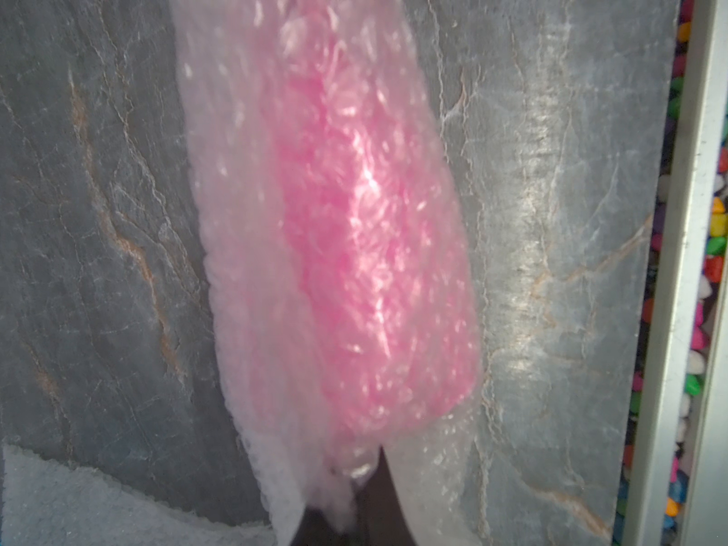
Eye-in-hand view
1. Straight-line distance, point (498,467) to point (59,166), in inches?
11.6
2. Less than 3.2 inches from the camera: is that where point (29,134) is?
nope
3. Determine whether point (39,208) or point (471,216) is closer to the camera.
point (471,216)
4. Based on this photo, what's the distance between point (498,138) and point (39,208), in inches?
10.4
